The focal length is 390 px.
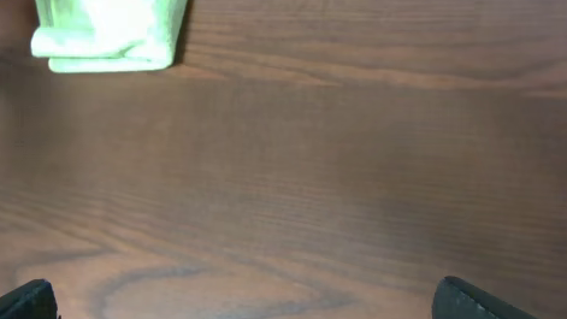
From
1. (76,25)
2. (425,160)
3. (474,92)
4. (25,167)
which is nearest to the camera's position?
(425,160)

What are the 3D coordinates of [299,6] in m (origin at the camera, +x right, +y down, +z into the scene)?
(0.015, -0.157, 0.408)

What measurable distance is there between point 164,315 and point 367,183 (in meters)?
0.19

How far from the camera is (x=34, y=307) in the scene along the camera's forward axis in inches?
3.18

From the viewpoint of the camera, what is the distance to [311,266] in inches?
11.42

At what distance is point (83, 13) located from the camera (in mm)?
397

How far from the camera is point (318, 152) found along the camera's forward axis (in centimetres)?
33.1

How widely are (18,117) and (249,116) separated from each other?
0.853 feet

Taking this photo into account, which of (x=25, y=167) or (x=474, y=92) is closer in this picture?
(x=474, y=92)

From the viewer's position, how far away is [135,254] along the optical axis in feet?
1.02

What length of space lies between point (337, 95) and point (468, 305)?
283 millimetres

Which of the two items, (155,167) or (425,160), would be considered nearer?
(425,160)

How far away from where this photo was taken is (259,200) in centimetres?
31.8

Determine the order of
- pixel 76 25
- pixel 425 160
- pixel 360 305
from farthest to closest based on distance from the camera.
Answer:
1. pixel 76 25
2. pixel 425 160
3. pixel 360 305

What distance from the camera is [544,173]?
11.83 inches

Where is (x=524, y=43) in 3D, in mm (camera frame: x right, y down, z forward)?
(200, -97, 351)

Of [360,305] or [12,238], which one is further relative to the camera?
[12,238]

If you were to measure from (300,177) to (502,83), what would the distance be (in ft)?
0.59

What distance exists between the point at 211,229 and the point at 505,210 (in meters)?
0.22

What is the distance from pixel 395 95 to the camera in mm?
346

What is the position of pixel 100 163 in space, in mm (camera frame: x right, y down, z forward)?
(-174, 3, 355)

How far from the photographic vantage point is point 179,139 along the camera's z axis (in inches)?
13.96
